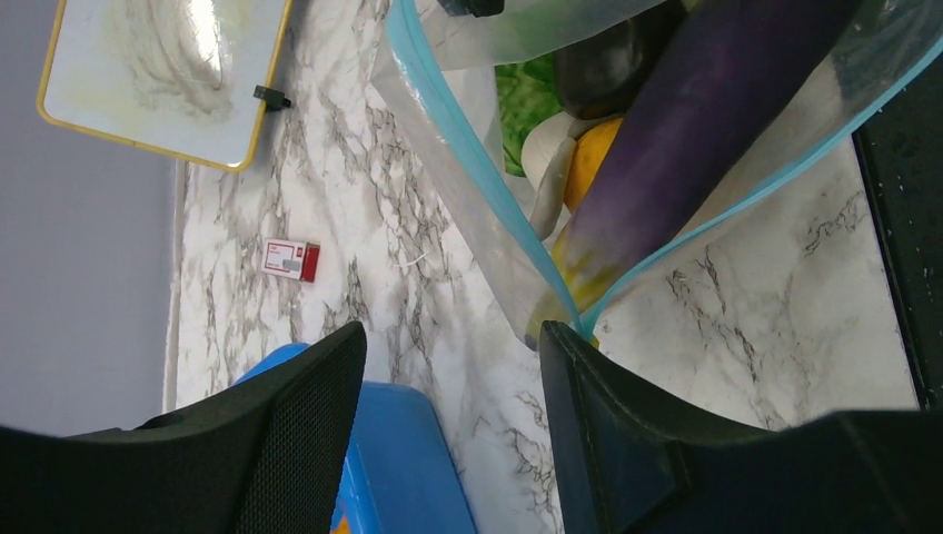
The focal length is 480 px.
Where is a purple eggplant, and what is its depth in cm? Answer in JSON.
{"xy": [751, 45], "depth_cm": 15.6}
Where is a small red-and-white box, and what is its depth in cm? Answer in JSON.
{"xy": [289, 260], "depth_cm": 48.1}
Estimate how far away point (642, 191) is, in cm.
16.3
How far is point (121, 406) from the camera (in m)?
0.59
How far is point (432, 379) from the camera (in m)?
0.39
